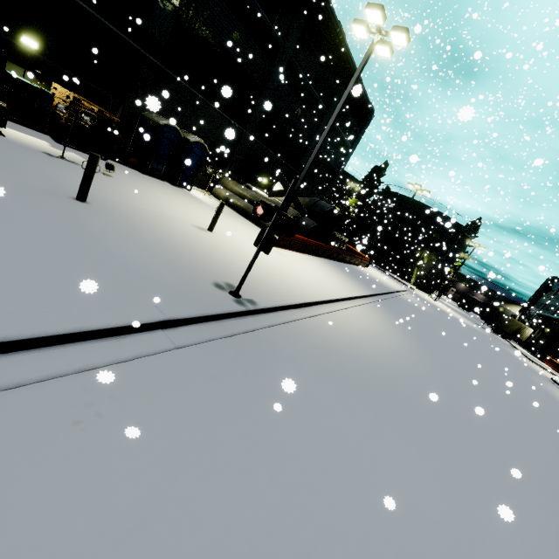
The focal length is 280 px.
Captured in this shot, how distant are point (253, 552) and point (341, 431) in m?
2.33

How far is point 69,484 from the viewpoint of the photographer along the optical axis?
2188 millimetres

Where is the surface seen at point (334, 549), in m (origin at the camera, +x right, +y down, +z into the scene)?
(0.55, 2.66, 2.75)

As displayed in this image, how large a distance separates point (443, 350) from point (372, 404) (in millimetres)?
10467

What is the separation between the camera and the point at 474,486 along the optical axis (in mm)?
4941

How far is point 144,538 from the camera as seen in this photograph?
6.97 ft

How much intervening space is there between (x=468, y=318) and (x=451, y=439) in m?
53.1

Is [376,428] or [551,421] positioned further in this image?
[551,421]

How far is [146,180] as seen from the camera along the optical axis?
13.6 m

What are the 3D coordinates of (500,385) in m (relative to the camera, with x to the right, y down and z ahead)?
(10.71, 5.13, 13.52)

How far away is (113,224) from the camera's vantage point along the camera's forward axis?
21.0 ft

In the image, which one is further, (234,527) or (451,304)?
(451,304)

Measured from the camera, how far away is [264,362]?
502 cm

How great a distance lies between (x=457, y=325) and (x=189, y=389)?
31.8 metres

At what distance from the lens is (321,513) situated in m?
3.03

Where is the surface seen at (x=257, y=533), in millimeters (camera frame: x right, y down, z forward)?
(-202, 2301, 2535)

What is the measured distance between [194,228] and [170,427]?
7618 millimetres

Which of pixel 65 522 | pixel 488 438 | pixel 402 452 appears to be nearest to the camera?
pixel 65 522

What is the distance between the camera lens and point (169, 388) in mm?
3484

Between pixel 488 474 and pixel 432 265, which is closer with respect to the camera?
pixel 488 474

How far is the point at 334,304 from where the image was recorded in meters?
10.9

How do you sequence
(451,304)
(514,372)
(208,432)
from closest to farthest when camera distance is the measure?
(208,432), (514,372), (451,304)

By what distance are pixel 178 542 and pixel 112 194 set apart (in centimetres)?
938
